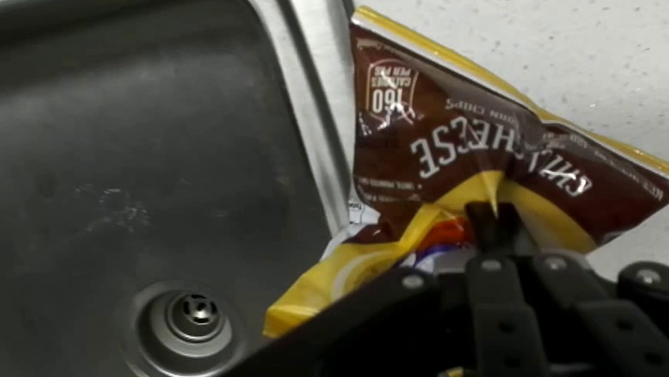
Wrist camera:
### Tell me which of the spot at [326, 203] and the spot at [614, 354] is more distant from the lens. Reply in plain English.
The spot at [326, 203] sits farther back.

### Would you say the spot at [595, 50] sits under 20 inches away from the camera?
yes

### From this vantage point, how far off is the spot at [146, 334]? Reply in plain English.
21.7 inches, roughly.

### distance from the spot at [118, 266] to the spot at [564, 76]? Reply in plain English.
About 15.8 inches, straight-line.

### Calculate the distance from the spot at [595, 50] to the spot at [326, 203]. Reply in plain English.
Estimated: 7.2 inches.

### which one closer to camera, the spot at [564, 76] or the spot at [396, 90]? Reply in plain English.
The spot at [396, 90] is closest.

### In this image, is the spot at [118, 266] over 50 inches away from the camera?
no

